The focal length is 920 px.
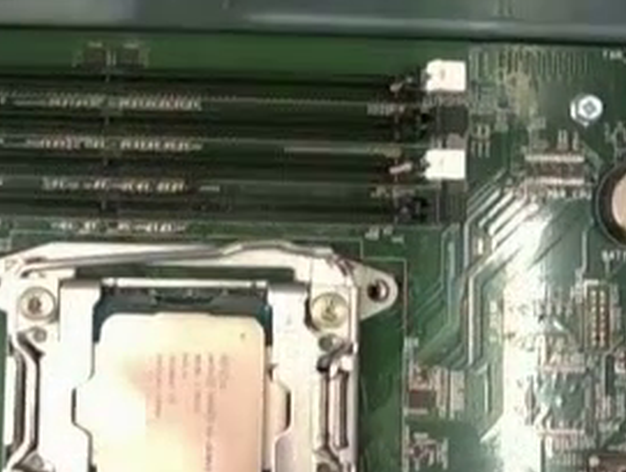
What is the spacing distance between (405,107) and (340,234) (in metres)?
0.034

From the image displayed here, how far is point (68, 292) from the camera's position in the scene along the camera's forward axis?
212 millimetres

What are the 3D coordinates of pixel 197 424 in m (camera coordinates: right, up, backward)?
(-0.027, -0.044, -0.211)

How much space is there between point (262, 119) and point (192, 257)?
1.49 inches

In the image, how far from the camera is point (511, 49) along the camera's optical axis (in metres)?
0.236

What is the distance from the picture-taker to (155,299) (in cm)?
21.7

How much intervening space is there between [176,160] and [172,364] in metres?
0.049

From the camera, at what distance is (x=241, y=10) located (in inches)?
8.45

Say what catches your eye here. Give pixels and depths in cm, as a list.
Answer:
- socket [24,463]: 21.0 cm
- board [587,364]: 23.3 cm
- cpu [185,406]: 21.1 cm

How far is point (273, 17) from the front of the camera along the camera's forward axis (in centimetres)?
22.0

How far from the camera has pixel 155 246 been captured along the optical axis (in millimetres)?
219

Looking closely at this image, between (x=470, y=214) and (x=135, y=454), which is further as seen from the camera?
(x=470, y=214)

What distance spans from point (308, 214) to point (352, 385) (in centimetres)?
4.2

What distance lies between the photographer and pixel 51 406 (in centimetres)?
20.9

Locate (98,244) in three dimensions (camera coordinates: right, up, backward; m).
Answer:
(-0.052, -0.002, -0.218)

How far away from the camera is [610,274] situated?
235 millimetres

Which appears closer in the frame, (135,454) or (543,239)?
(135,454)
